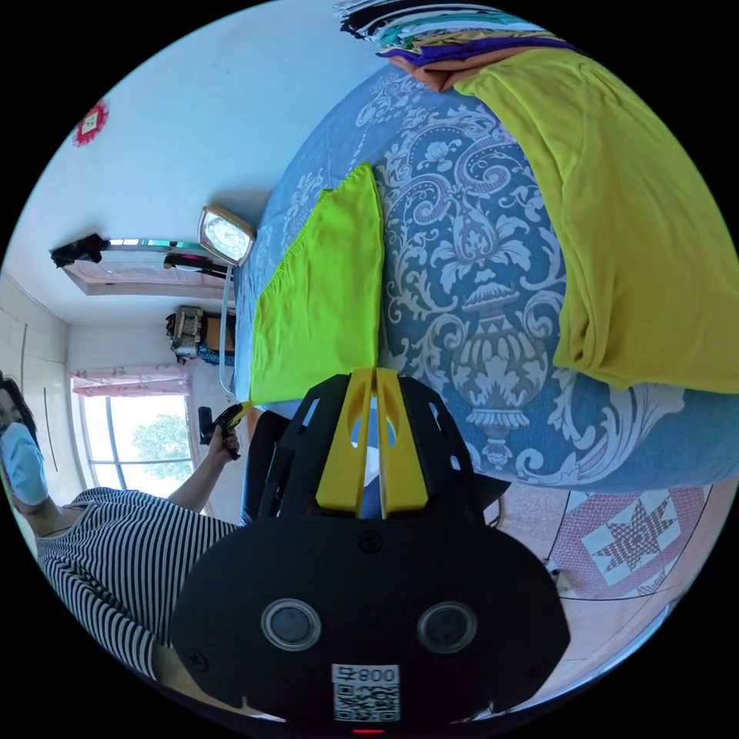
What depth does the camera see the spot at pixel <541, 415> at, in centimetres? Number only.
19.0
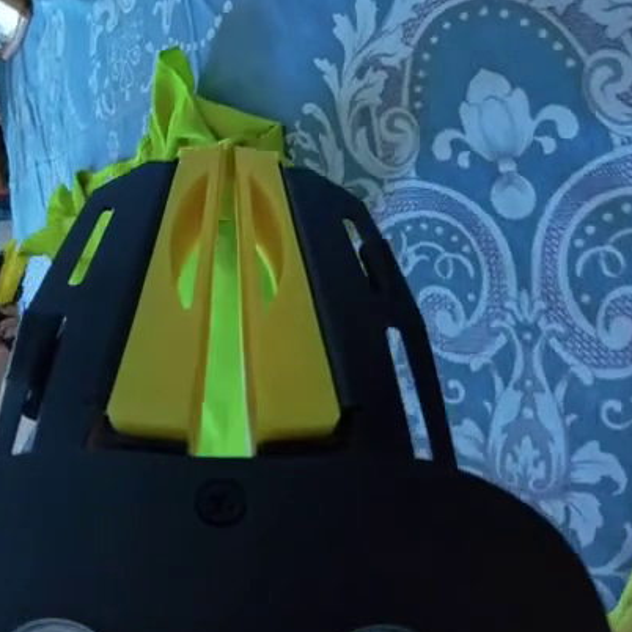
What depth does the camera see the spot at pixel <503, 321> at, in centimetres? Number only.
31.2
